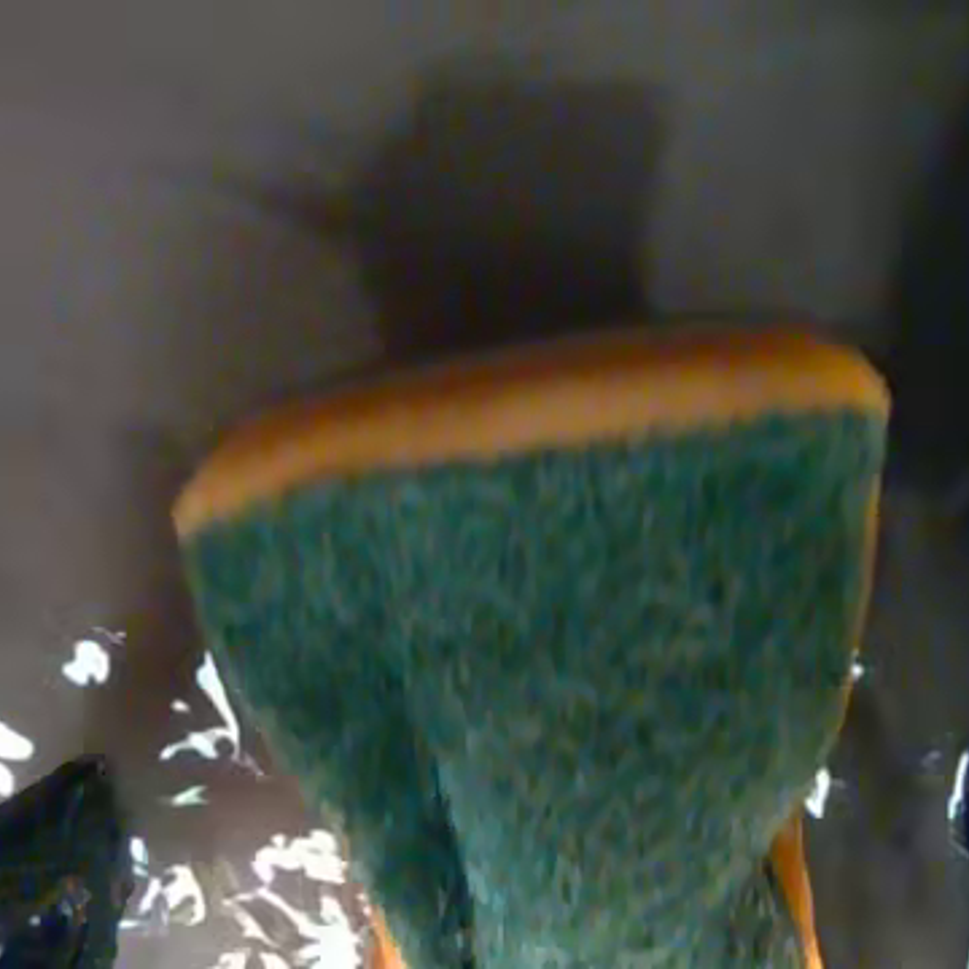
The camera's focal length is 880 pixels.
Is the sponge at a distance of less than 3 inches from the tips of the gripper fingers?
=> Yes
